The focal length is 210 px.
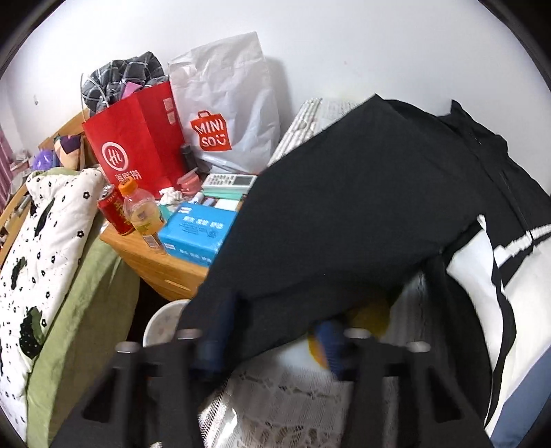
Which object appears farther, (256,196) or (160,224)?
(160,224)

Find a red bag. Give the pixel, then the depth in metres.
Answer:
(137,144), 0.344 metres

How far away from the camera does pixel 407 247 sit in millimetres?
105

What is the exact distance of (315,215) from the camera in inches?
5.68

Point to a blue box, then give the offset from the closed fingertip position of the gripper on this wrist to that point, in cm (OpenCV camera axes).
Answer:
(196, 231), offset (-11.6, -4.7, 18.1)

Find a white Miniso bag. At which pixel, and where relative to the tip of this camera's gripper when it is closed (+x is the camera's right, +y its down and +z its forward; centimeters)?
(227, 114), offset (-8.7, -27.8, 22.6)

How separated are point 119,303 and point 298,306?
65.9 cm

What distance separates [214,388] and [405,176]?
0.670ft

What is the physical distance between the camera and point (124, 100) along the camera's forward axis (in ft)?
0.873

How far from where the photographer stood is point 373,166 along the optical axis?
160mm

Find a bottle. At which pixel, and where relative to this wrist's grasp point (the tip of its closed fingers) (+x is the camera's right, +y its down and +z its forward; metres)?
[142, 214], offset (-0.209, -0.075, 0.165)

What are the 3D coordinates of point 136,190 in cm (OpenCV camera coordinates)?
(-21.2, -7.5, 27.5)

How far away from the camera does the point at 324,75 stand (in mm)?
348

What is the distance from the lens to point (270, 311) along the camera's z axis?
0.112 metres

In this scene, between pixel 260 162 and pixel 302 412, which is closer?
pixel 302 412

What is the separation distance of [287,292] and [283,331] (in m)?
0.022

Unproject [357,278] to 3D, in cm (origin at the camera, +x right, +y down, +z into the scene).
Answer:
(4.8, 2.2, 11.0)

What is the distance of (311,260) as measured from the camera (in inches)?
4.88

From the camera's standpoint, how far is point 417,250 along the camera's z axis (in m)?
0.102

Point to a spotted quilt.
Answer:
[44,247]

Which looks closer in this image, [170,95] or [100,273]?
[170,95]

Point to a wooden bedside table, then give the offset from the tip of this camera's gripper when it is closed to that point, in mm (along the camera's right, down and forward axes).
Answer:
(162, 262), offset (-204, 9, 226)

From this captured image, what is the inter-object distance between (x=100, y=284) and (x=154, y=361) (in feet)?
1.951
